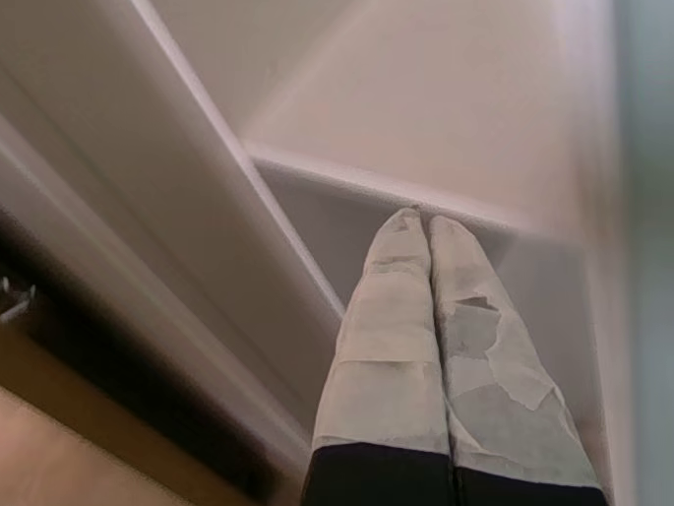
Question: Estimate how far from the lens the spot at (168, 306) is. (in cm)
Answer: About 50.4 cm.

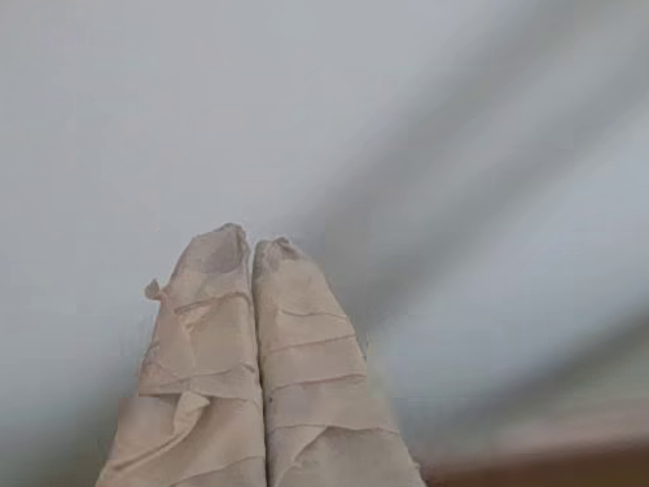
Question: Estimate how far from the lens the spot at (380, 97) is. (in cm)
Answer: About 39.7 cm.

